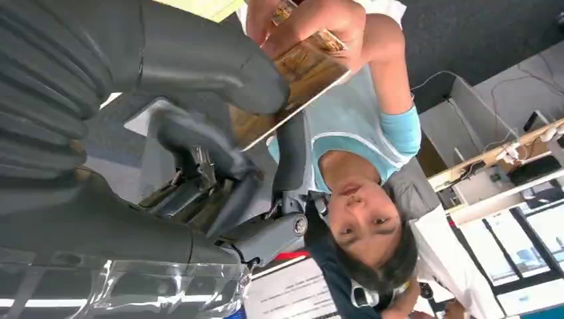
> How far off is the spot at x=463, y=193 from whoever took this picture? Roughly is fine.
2.5 m.
> I want to know how far the spot at x=551, y=90 is from the spot at x=463, y=193. Roughly is fine.
1.0 m.
> How far into the scene is the spot at x=545, y=132, counting from the camera? Roughly is fine.
2.1 m.
> How far off is the spot at x=523, y=102 from whoever took this picture? Roughly is fine.
2.2 m.
> How far away does the spot at x=521, y=98 sit from the point where this was shot? Roughly is fine.
2.2 m.
> From the camera, how far is the spot at x=518, y=114? Roughly is fine.
2.2 m.
> Give me the depth of the spot at x=511, y=76. Roughly is fine.
2.3 m.
> How much distance separates the camera from the spot at x=551, y=90? Roughly is fine.
2.1 m.
